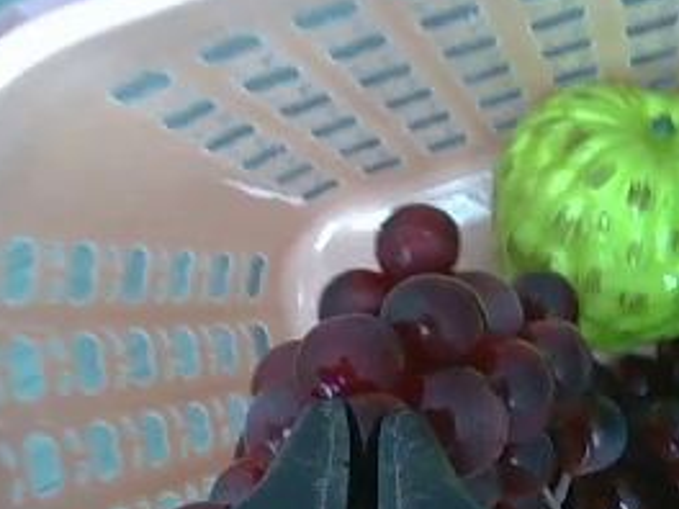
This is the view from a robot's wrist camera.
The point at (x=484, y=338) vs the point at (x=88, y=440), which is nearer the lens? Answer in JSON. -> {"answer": "point at (x=484, y=338)"}
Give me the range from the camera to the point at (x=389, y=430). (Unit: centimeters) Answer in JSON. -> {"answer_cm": 12.8}
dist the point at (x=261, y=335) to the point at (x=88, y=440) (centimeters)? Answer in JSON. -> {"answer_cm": 9.8}
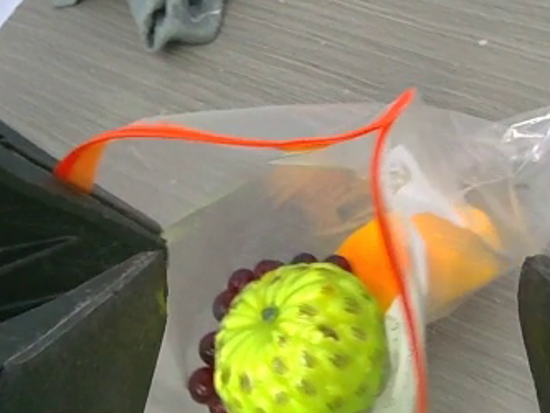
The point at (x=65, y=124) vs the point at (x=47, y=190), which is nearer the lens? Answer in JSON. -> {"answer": "point at (x=47, y=190)"}
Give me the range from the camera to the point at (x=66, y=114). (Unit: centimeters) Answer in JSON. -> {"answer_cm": 60.2}
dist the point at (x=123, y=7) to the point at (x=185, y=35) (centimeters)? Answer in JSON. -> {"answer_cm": 10.4}
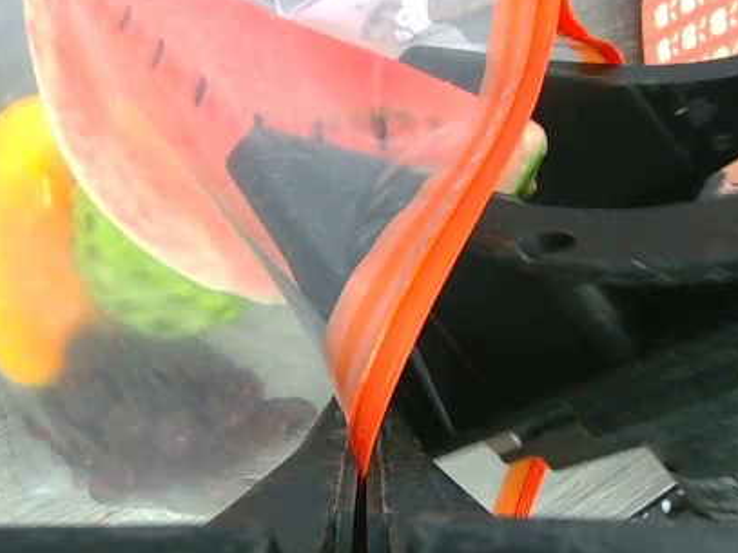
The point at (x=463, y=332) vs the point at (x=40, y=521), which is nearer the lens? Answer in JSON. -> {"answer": "point at (x=463, y=332)"}
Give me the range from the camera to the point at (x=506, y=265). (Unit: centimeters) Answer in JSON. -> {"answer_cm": 12.0}
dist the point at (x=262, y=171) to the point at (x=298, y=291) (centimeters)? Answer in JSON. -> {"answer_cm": 2.7}
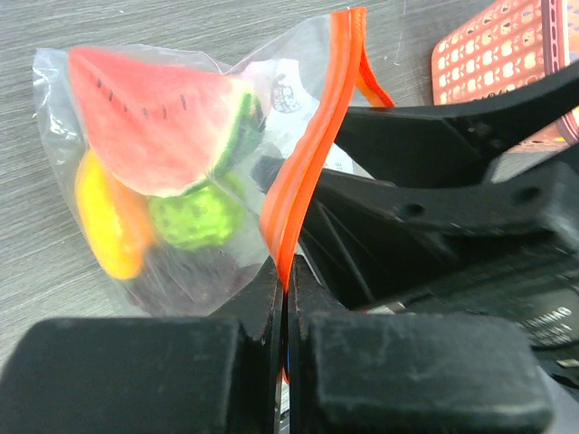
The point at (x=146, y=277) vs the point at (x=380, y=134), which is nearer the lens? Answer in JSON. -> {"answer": "point at (x=380, y=134)"}
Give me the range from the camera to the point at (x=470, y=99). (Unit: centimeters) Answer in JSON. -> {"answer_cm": 40.8}
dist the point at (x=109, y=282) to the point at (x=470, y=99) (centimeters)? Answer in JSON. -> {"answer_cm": 43.2}
